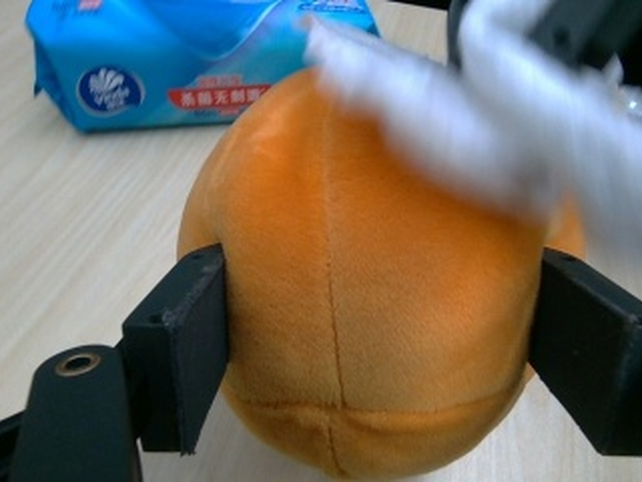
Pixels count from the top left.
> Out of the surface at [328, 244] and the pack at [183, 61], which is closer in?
the surface at [328, 244]
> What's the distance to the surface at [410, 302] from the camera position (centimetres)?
7.2 cm
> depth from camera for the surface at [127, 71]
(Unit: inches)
9.7 in
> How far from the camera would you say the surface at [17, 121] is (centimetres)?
28.4 cm
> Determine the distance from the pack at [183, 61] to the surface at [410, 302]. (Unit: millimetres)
226 mm
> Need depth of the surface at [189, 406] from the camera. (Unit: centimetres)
7.0 cm
